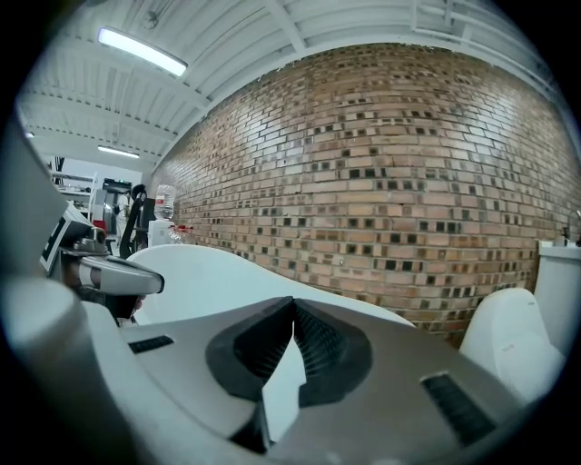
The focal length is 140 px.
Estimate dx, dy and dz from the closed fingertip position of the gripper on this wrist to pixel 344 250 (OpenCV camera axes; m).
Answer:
(0.255, 0.045, 0.509)

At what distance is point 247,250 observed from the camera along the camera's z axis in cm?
89.6

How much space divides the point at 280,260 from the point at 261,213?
0.309 metres

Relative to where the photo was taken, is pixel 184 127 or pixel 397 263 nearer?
pixel 397 263

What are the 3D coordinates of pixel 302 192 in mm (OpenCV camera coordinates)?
(59, -197, 722)

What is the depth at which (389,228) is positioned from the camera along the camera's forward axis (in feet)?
1.723

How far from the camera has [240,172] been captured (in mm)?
961

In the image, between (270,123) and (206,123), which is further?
(206,123)

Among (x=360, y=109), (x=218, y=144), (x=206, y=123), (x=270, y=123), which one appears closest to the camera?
(x=360, y=109)

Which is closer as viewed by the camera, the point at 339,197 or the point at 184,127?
the point at 339,197

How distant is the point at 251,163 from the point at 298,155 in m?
0.369

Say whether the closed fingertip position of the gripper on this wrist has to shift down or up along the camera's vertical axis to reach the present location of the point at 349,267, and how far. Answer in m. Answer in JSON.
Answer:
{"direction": "down", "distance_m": 0.126}

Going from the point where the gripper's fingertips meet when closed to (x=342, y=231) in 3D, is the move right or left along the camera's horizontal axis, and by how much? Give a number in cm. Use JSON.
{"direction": "right", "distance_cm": 24.7}

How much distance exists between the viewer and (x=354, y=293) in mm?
582

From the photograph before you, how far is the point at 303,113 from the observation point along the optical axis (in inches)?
28.83

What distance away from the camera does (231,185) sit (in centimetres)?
100.5

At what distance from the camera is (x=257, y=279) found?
78.5 cm

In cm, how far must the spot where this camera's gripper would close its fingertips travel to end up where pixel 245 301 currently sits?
84.3

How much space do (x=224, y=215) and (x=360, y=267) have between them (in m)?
1.003

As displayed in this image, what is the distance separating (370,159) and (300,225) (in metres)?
0.489

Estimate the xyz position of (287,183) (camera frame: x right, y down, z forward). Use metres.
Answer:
(-0.026, -0.269, 0.768)

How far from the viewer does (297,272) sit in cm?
72.4

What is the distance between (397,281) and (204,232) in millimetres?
1471

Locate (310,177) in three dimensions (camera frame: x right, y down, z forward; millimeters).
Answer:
(103, -278, 702)

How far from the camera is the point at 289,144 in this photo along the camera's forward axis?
0.771 metres

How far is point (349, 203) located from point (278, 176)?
45.1 centimetres

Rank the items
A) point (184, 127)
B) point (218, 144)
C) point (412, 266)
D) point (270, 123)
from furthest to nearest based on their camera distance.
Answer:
1. point (184, 127)
2. point (218, 144)
3. point (270, 123)
4. point (412, 266)
